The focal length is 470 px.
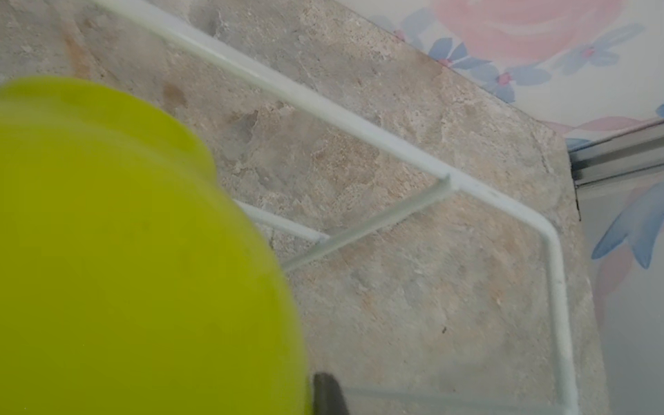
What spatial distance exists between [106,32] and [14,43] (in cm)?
3.6

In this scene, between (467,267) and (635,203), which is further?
(635,203)

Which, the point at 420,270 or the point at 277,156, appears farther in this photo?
the point at 420,270

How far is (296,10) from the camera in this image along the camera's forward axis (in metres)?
0.264

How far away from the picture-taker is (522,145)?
395mm

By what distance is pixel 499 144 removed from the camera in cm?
37.5

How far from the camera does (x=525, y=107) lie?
42.7 cm

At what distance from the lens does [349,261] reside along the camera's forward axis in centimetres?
25.2

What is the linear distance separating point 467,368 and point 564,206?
7.56 inches

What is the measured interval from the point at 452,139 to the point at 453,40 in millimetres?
73

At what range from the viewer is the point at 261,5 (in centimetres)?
24.7

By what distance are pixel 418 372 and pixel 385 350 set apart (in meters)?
0.026

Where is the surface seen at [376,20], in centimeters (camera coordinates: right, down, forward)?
(3.1, -12.6, 32.2)

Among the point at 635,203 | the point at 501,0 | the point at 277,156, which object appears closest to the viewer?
the point at 277,156

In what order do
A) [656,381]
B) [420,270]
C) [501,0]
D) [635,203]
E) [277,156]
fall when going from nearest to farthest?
1. [277,156]
2. [420,270]
3. [501,0]
4. [656,381]
5. [635,203]

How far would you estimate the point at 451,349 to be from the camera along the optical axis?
28.8cm

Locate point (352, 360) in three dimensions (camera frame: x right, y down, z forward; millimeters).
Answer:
(9, 69, 241)

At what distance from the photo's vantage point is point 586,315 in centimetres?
39.5

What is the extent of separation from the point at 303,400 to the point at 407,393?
0.183 m

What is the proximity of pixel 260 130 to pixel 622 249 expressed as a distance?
403 millimetres

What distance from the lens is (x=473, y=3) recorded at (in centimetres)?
31.1

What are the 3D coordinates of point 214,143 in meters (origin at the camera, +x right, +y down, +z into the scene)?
(-0.056, -0.029, 0.213)
